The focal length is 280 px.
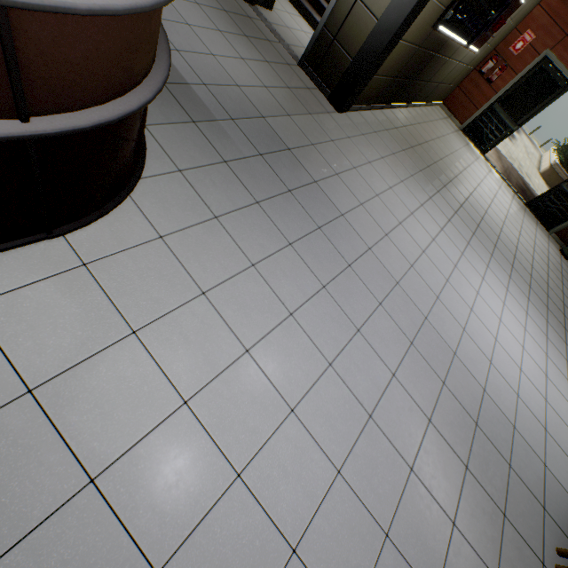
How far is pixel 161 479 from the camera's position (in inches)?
55.6

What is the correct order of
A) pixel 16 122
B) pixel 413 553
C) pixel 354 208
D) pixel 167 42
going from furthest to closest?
pixel 354 208, pixel 413 553, pixel 167 42, pixel 16 122

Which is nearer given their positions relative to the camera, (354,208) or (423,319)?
(423,319)

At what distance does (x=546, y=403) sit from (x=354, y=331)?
10.6ft

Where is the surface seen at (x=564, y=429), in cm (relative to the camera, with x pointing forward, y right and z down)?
(365, 361, 187)

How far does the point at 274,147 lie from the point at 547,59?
8749 millimetres

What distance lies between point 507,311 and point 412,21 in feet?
14.1

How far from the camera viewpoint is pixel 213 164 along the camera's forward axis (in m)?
2.59

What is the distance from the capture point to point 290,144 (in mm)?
3414

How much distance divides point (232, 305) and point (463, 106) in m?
9.96

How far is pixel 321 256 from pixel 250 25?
4.15 m

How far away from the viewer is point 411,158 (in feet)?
17.4

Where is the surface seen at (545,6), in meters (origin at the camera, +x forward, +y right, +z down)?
(6.64, 6.11, -6.48)

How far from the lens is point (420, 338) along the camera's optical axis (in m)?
2.98

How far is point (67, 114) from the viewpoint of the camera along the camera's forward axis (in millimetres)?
1170

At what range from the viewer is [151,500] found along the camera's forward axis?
1.36m

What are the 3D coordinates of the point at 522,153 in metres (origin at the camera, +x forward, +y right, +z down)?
(17.55, 14.72, -8.09)

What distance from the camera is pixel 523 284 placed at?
529cm

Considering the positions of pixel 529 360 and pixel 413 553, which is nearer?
pixel 413 553

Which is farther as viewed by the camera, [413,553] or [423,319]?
[423,319]

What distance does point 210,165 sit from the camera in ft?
8.44

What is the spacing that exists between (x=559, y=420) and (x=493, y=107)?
8.35 meters

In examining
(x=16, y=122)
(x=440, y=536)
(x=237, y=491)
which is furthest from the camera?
(x=440, y=536)
